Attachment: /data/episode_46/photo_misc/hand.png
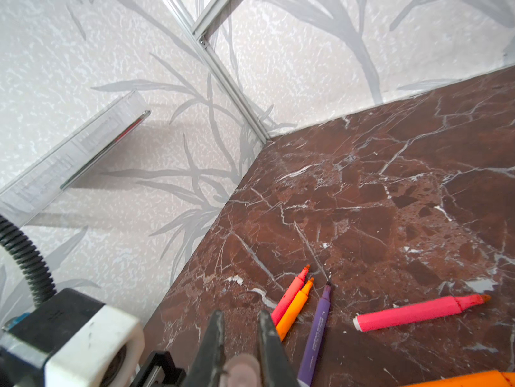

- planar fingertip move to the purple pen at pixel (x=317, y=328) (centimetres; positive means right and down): 10.4, 17.7
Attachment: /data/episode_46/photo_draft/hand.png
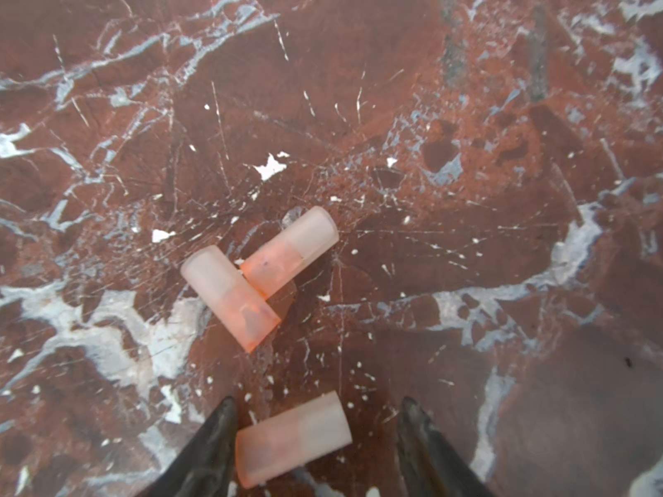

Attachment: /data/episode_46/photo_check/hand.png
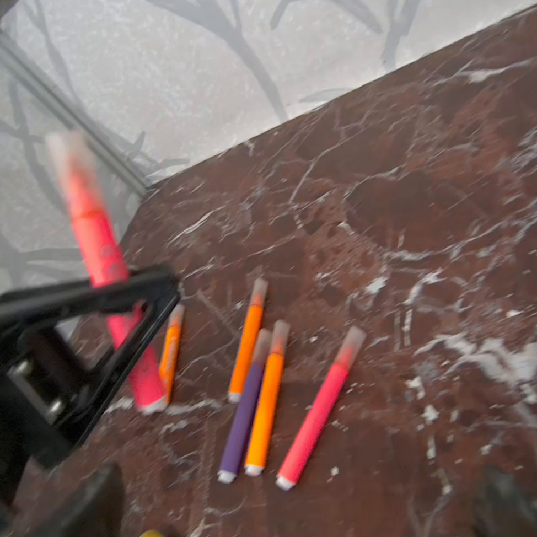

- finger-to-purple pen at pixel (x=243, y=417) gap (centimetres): 26.4
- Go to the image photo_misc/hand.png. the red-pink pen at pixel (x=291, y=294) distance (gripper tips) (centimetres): 26.3
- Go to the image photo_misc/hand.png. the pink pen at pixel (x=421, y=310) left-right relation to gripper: right
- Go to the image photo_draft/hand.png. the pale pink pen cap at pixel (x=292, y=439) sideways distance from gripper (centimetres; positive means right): -0.6
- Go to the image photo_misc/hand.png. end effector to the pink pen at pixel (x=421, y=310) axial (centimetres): 8.6
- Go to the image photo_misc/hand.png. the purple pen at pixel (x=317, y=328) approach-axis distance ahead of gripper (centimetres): 11.2
